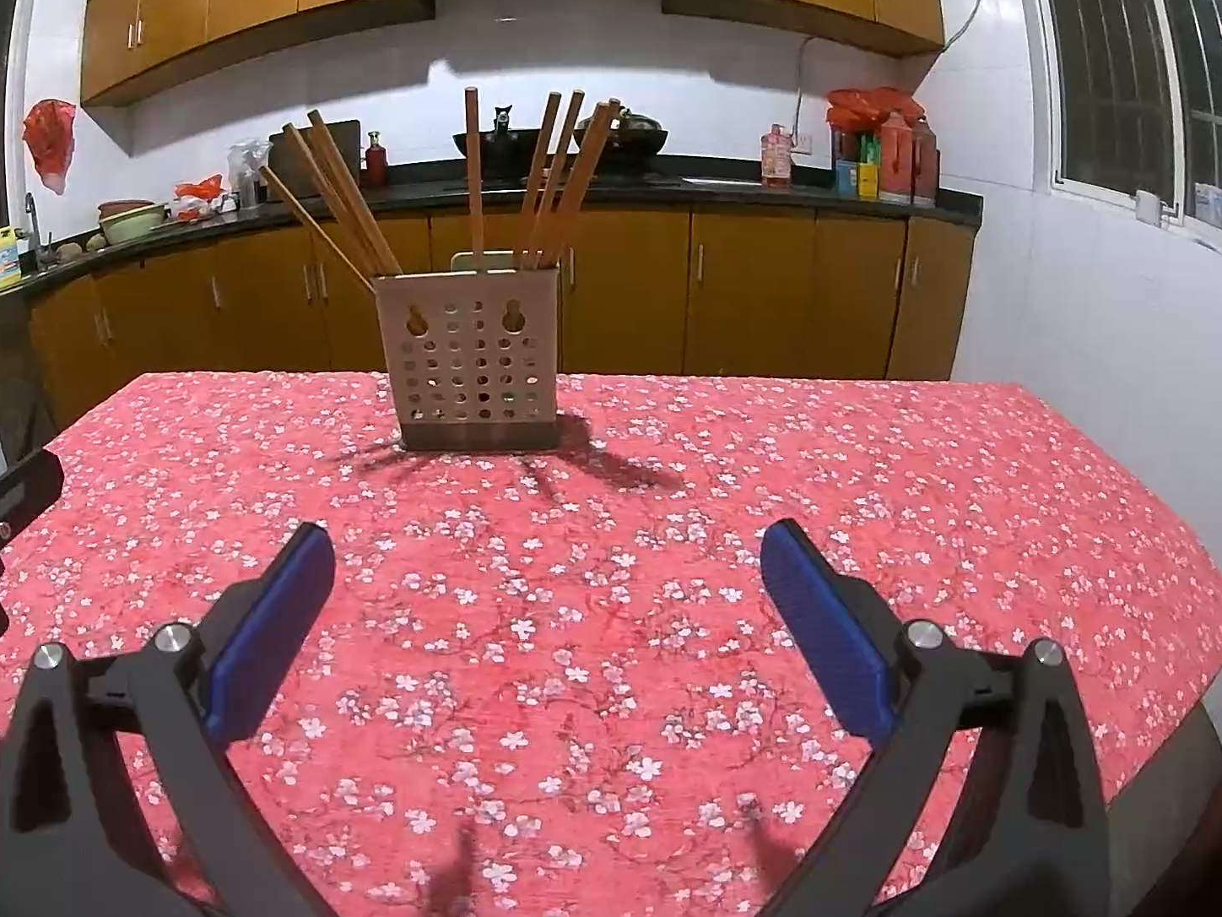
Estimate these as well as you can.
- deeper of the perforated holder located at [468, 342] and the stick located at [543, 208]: perforated holder
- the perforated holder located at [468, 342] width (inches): 5.0
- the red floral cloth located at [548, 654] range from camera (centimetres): 23.2
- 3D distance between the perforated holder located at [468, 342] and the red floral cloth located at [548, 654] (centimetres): 22.4
